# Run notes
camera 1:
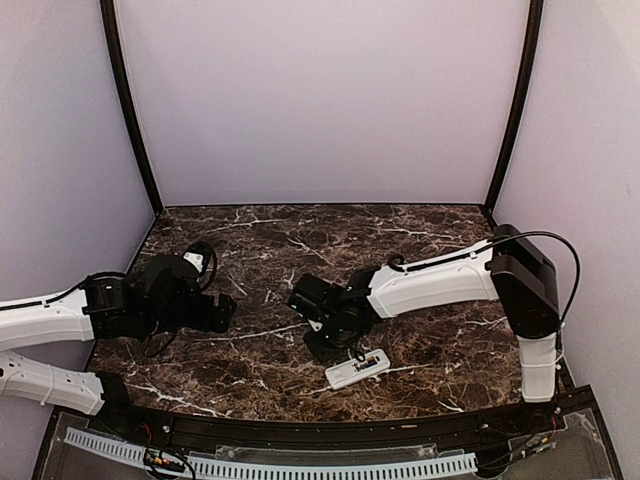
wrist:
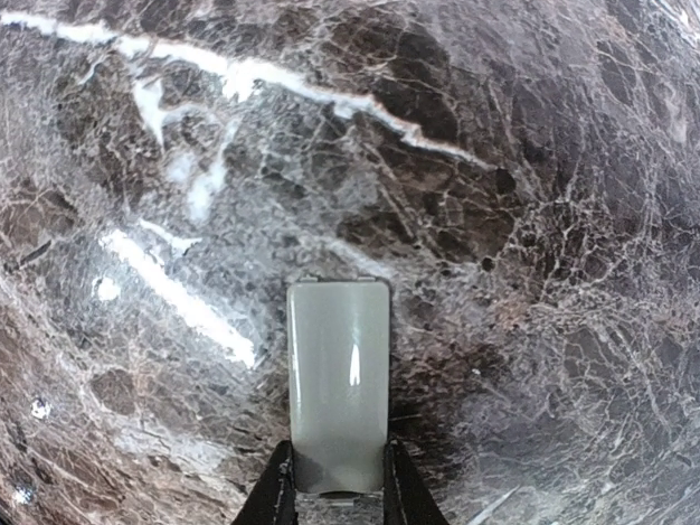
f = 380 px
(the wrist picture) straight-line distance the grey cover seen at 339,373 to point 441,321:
0.028 m
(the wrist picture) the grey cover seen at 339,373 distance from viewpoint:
0.088 m
